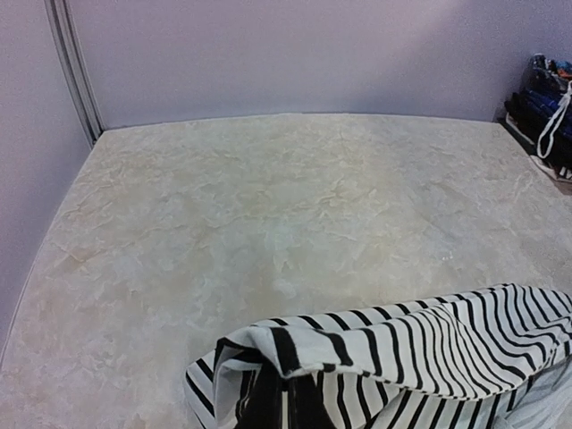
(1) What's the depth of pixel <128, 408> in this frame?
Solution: 19.5 centimetres
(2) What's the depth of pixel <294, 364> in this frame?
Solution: 7.6 centimetres
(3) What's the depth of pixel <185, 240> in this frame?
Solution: 32.3 centimetres
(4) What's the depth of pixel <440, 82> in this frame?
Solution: 50.1 centimetres
